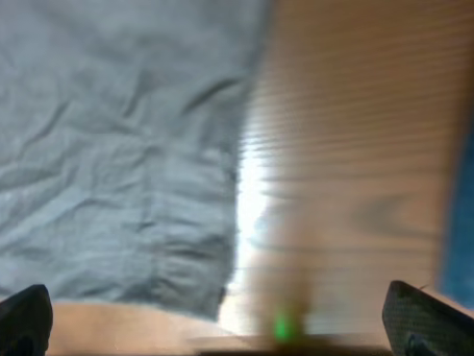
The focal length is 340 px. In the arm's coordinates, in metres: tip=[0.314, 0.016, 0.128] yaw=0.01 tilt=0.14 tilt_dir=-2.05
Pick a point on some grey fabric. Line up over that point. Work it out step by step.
Grey fabric: pixel (66, 102)
Going straight down, the gripper lands at: (230, 126)
Offset right in the picture ≈ -0.105 m
Offset up in the picture ≈ 0.012 m
Picture right, in the arm's axes = (cos(yaw), sin(yaw)) = (cos(0.01), sin(0.01)) = (1.000, 0.010)
Picture up, in the arm's axes = (-sin(yaw), cos(yaw)) = (-0.010, 1.000)
Move = offset right × picture right + offset up × picture up = -0.105 × (1.000, 0.010) + 0.012 × (-0.010, 1.000) = (-0.105, 0.011) m
Goal = tip + move = (0.314, 0.016) + (-0.105, 0.011) = (0.209, 0.027) m
Distance to move = √((-0.105)² + 0.011²) = 0.106 m
Lined up to begin with (within 0.02 m)? 0.106 ≥ 0.02, so no
